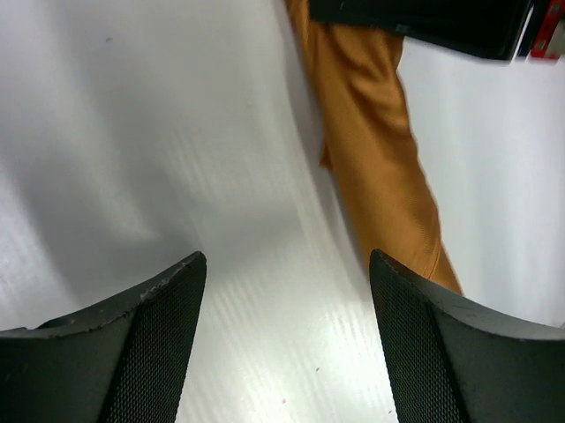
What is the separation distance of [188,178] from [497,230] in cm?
25.2

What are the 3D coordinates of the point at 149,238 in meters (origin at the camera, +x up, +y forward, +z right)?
(-0.010, 0.139, -0.056)

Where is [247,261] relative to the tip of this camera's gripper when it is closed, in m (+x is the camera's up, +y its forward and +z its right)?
(-0.004, 0.015, -0.017)

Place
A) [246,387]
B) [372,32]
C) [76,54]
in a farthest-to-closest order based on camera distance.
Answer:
[246,387]
[372,32]
[76,54]

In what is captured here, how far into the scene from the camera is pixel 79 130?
121 millimetres

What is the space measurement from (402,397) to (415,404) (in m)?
0.012

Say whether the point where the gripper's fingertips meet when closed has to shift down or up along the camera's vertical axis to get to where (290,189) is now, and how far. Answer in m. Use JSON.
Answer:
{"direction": "up", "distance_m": 0.030}

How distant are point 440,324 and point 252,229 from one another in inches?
3.91

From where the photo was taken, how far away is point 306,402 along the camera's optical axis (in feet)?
0.649

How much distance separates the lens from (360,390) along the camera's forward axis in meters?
0.221

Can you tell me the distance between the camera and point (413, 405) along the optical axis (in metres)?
0.098

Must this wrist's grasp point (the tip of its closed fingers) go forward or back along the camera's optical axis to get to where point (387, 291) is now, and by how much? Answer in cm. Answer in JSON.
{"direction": "back", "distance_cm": 2.7}

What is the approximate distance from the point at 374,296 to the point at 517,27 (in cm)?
10.3

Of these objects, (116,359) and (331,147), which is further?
(331,147)

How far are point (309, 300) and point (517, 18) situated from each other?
147 mm

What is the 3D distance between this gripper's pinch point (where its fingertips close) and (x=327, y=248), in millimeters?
45

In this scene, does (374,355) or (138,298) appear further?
(374,355)

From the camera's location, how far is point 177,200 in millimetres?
143

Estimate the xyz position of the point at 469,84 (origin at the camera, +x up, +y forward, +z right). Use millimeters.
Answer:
(87, 231, 122)

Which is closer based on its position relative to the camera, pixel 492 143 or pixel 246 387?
pixel 246 387

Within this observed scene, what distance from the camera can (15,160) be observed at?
113 millimetres

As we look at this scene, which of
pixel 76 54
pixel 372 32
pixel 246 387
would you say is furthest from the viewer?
pixel 246 387

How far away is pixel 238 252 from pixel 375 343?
119 millimetres

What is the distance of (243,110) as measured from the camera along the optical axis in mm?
152

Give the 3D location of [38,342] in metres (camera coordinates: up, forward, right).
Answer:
(-0.019, 0.051, -0.037)

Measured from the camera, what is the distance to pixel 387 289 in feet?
0.406

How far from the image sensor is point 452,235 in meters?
0.246
